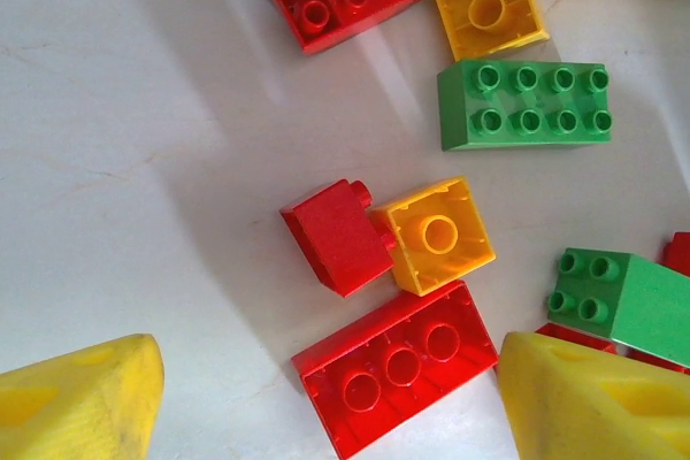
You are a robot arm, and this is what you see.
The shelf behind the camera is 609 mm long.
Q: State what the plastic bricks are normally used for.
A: Building toy structures
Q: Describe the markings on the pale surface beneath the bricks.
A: It has faint, thin brownish vein-like lines.
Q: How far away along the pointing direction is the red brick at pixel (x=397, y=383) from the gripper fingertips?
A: 36 mm
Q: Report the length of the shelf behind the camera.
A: 609 mm
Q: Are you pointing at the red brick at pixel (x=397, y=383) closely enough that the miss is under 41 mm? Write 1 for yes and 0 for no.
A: 0
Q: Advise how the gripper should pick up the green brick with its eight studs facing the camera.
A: Close the jaws on two opposite flat sides of the brick and lift it straight up.
